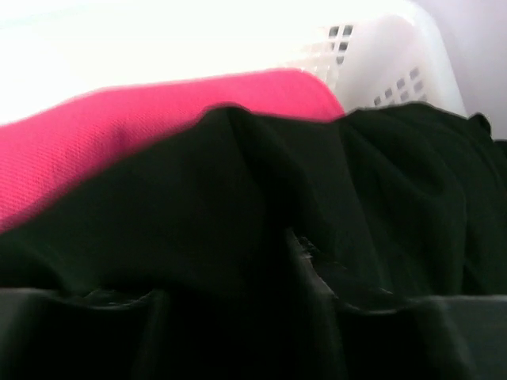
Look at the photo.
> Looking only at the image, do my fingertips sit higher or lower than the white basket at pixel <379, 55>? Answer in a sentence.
In the image, the fingertips appear lower than the white basket at pixel <379, 55>.
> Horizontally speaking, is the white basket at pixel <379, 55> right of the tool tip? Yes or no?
Yes.
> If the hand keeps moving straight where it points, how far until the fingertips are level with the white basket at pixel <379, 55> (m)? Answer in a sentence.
The forward distance from the fingertips along the gripper's pointing direction to the white basket at pixel <379, 55> is 0.153 m.
